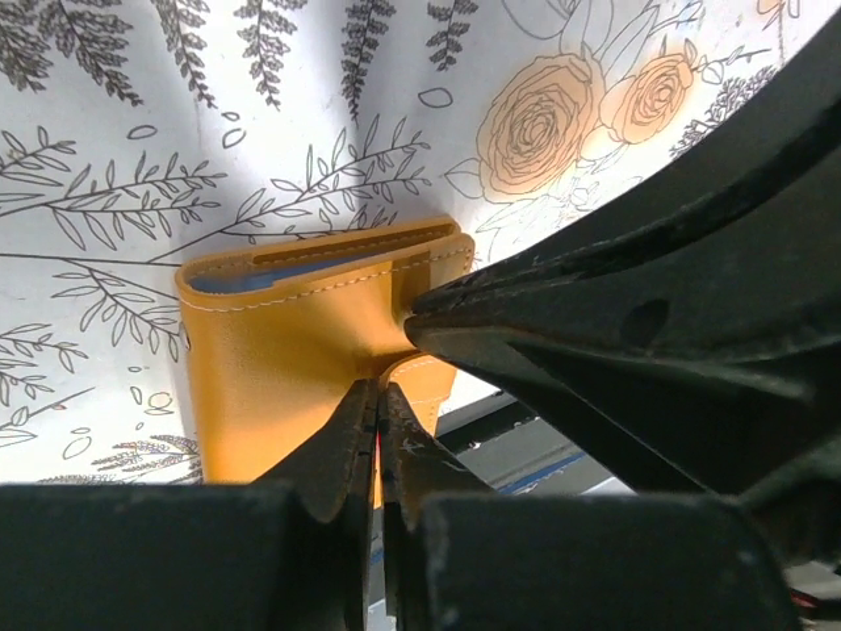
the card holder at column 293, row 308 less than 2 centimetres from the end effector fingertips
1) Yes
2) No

2)

